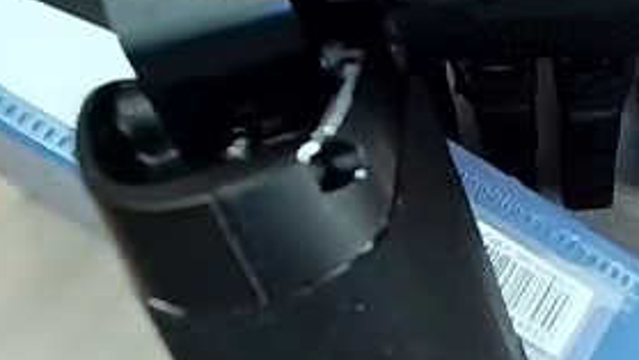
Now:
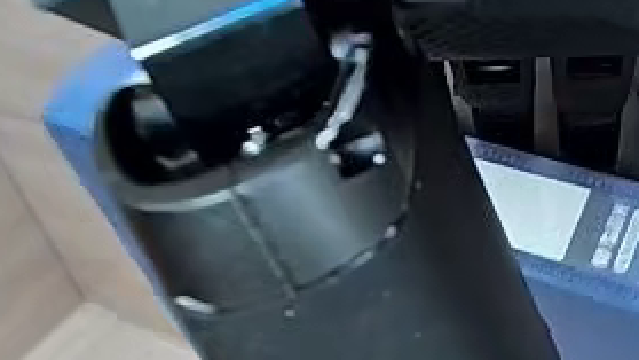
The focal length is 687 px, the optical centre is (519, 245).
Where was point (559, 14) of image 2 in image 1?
on the gripper
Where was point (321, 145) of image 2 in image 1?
moved
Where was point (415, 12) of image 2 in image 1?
on the gripper
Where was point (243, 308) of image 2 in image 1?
on the gripper
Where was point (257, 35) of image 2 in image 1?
on the gripper
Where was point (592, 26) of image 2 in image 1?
on the gripper
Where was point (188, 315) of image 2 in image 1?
on the gripper
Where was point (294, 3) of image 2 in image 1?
on the gripper
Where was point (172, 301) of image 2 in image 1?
on the gripper
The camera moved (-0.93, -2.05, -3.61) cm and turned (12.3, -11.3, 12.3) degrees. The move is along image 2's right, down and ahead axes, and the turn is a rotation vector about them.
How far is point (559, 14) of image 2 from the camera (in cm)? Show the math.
Same point in image 1: it moves with the camera, so can't triangulate
Estimated depth ≈ 6.0 cm
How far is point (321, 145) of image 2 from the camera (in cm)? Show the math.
Same point in image 1: it moved, so can't triangulate
Estimated depth ≈ 5.4 cm
